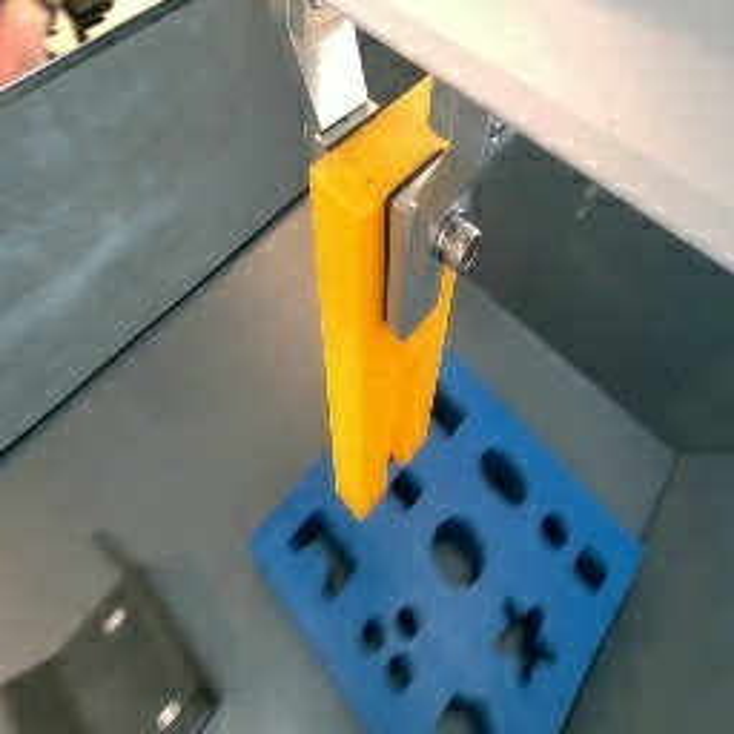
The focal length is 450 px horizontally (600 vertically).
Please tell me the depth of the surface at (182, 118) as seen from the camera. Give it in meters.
It's 0.511 m away.
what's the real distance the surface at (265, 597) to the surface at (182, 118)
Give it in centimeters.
Somewhere around 40.4 cm.
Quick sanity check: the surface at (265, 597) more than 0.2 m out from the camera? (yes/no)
yes
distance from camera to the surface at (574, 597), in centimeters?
Depth: 34.3 cm.
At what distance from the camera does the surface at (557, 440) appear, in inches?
Its depth is about 17.8 in.
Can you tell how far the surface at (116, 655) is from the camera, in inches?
Close to 14.2 in.
